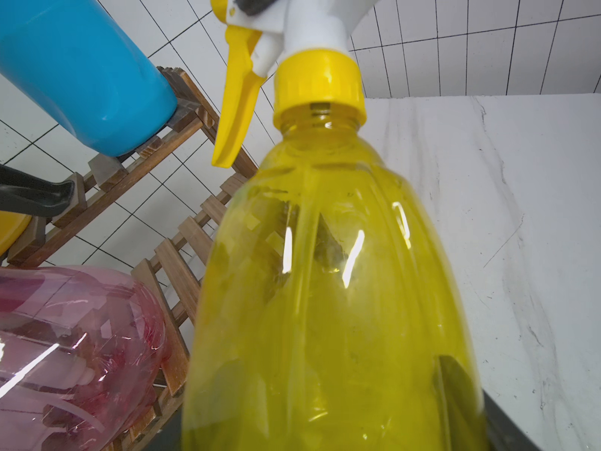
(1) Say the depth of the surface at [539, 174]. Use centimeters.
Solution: That's 32.5 cm.
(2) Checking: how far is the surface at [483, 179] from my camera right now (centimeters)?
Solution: Estimated at 36.0 cm.
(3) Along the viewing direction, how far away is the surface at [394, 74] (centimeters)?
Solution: Around 58.4 cm.
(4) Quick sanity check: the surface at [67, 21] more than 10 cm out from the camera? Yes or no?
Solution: yes
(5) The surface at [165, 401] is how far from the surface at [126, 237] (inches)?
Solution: 15.1 in
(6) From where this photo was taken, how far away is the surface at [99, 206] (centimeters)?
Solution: Maybe 21.7 cm.
